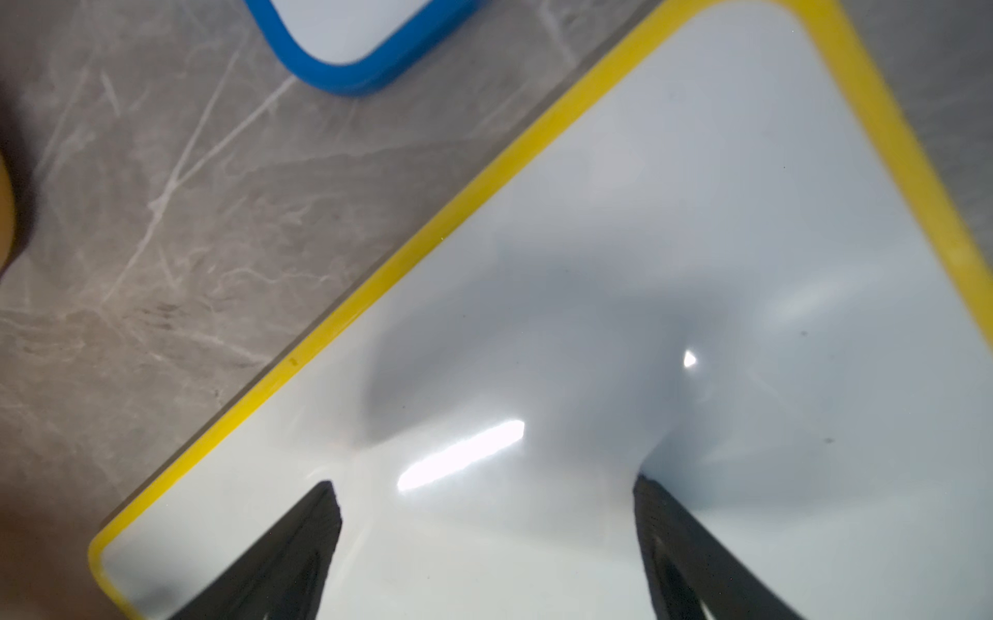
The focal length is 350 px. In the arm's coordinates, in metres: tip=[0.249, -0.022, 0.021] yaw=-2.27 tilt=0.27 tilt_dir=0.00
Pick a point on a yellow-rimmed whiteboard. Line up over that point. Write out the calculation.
Yellow-rimmed whiteboard: pixel (698, 289)
Spot straight below the gripper: (497, 466)
Offset right in the image: about 0.049 m
Offset up in the image: about 0.055 m
Image right, in the arm's axes = (cos(yaw), sin(yaw)) = (cos(-2.27), sin(-2.27)) = (-0.644, -0.765)
Image up, in the arm's axes = (-sin(yaw), cos(yaw)) = (0.765, -0.644)
Move = offset right * image right + offset up * image up = 0.049 * (-0.644, -0.765) + 0.055 * (0.765, -0.644) = (0.011, -0.073) m
Goal = tip + move = (0.249, -0.022) + (0.011, -0.073) = (0.260, -0.095) m
Distance to move = sqrt(0.011^2 + (-0.073)^2) = 0.074 m
Lined up to begin with (within 0.02 m)? 0.074 >= 0.02, so no
